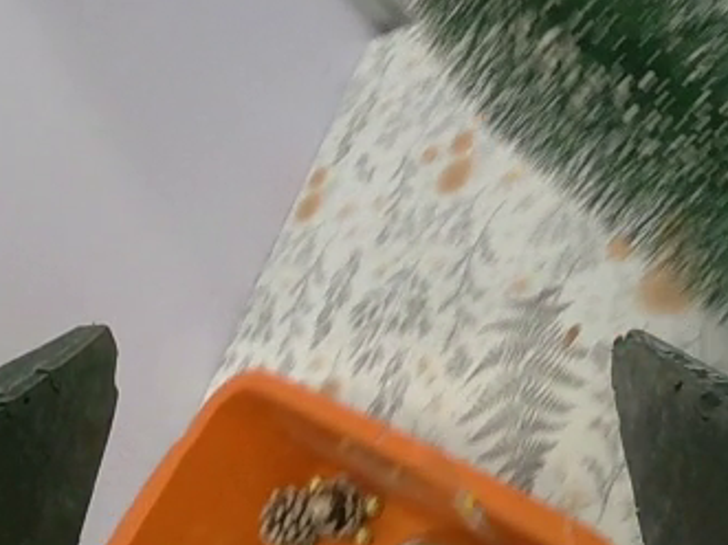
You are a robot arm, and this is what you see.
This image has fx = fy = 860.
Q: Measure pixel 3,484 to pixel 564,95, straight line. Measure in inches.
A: 8.0 in
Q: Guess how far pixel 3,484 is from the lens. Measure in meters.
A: 0.106 m
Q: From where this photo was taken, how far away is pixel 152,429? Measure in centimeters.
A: 81.2 cm
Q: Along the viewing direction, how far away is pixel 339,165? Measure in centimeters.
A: 91.6 cm
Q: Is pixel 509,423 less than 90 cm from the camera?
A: yes
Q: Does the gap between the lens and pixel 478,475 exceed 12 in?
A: yes
